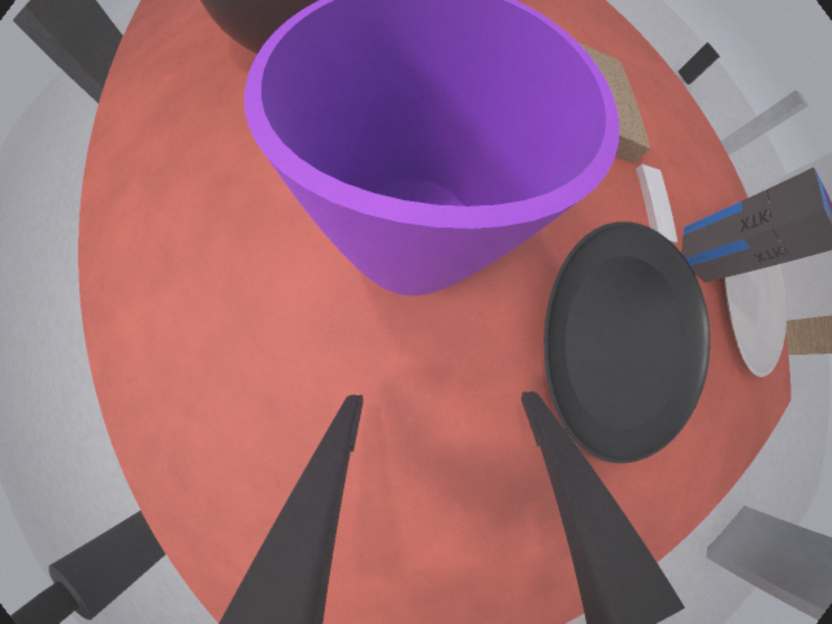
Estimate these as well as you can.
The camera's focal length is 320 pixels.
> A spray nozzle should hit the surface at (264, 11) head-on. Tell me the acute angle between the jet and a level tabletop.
4 deg
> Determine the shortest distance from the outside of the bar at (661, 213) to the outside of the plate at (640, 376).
0.4cm
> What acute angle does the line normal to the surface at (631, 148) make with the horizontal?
1 deg
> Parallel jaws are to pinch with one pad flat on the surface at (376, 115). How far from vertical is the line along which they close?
86 deg
